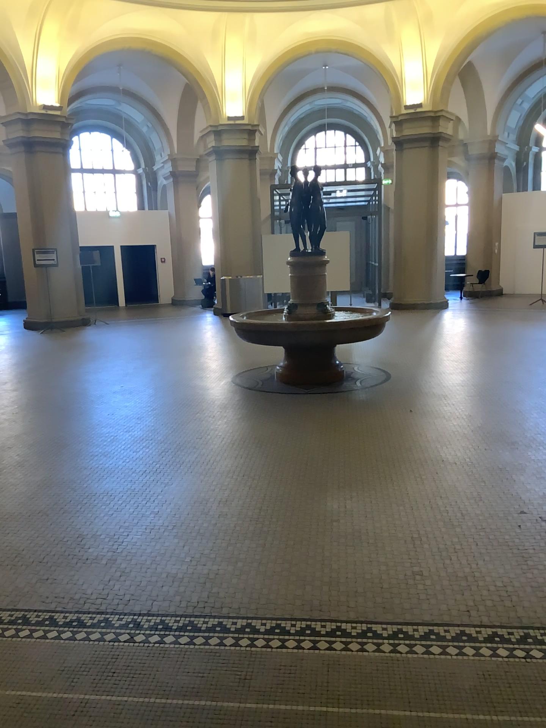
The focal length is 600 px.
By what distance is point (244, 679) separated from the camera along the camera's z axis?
86.3 inches

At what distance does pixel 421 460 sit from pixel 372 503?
0.83 m

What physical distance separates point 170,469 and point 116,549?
1176 mm

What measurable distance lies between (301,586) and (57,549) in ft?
4.47

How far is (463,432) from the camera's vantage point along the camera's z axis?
4.93 m

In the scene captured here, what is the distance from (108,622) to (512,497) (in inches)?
95.7

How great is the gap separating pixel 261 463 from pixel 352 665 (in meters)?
2.24

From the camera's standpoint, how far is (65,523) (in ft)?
11.6

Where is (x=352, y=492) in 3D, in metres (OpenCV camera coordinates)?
(0.52, 0.87, 3.87)

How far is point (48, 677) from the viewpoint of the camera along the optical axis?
2230 mm

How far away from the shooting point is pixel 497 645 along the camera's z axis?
91.5 inches

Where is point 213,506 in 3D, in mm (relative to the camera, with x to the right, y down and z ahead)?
(-361, 926, 3721)

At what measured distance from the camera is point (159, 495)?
391 centimetres

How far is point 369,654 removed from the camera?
2305 millimetres

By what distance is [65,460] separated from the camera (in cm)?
459

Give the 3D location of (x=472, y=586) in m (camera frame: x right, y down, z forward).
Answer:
(0.91, 1.04, 2.73)

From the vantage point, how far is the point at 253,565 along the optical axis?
2988mm
